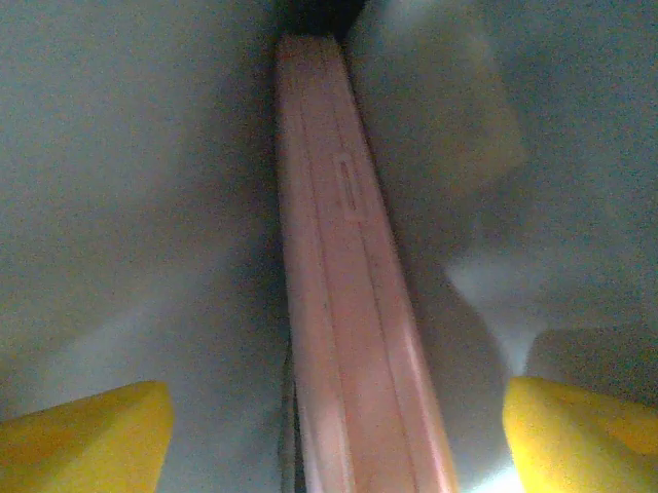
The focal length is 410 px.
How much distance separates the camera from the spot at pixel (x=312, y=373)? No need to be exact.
9 centimetres
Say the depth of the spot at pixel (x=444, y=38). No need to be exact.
11 centimetres
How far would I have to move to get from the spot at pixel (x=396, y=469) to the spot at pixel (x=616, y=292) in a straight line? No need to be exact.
6 centimetres
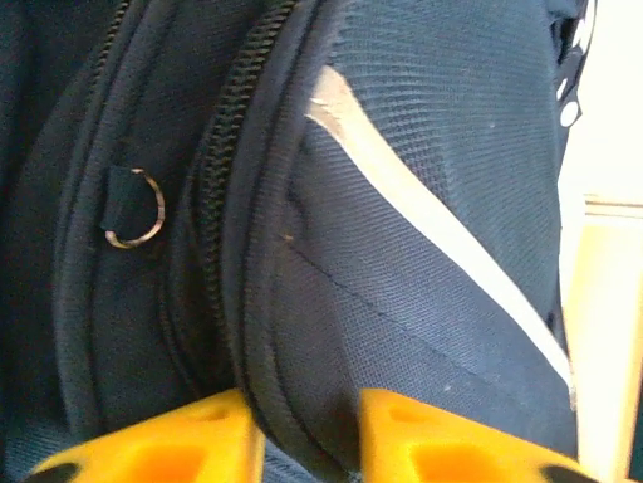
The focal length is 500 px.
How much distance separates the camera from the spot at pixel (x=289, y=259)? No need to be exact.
8 centimetres
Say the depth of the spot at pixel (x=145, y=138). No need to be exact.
9 centimetres
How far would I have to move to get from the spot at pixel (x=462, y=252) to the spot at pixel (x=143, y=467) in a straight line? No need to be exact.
9 centimetres
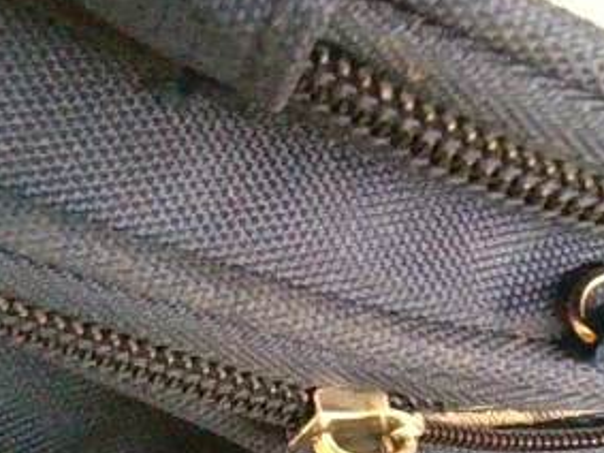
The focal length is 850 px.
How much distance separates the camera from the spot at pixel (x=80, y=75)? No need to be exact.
8 centimetres
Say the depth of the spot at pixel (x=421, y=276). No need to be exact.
8 centimetres
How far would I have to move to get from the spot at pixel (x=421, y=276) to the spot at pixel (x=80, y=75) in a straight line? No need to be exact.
4 centimetres
